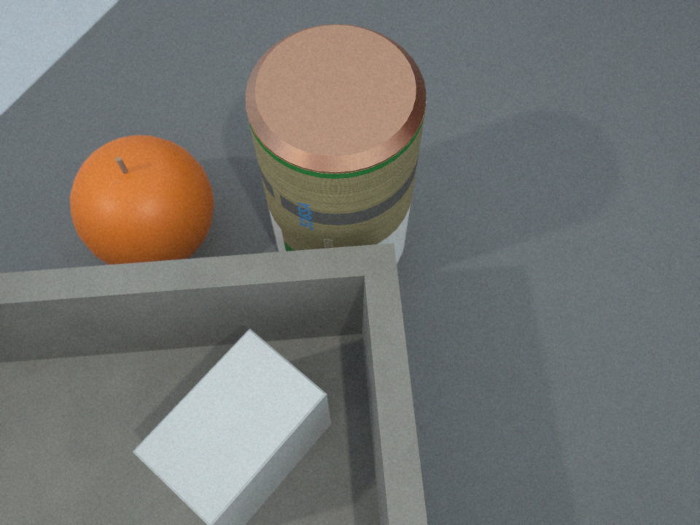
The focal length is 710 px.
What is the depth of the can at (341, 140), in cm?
25.6
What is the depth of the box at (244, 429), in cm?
25.6
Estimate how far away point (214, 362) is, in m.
0.34
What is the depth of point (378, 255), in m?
0.28
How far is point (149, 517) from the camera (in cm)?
30.7
